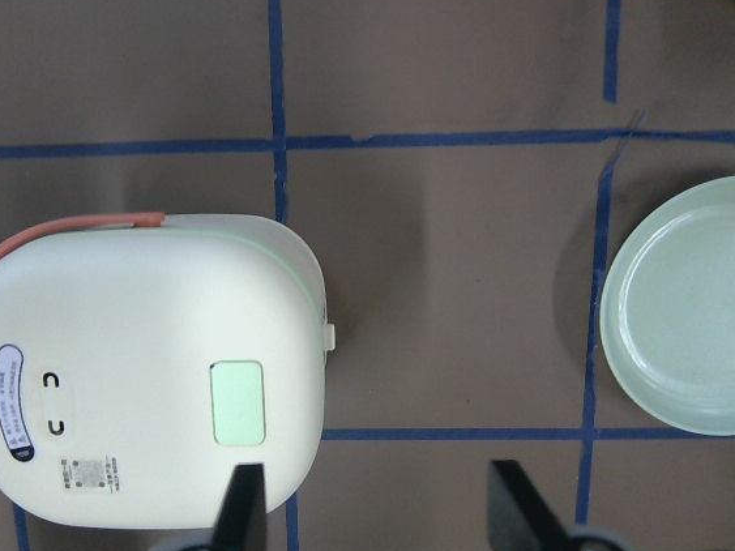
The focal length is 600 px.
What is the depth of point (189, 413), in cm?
30.1
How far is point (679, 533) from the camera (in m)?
0.505
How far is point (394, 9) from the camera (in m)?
0.436
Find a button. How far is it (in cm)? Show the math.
Location: (236, 379)
Edges: (235, 361), (240, 446)
Span in the image = √((240 - 235)² + (446 - 361)²) = 85 px
Physical span ≈ 4.5 cm
Distance = focal length × physical span / span in the image = 600 × 4.5 / 85 = 31.8 cm
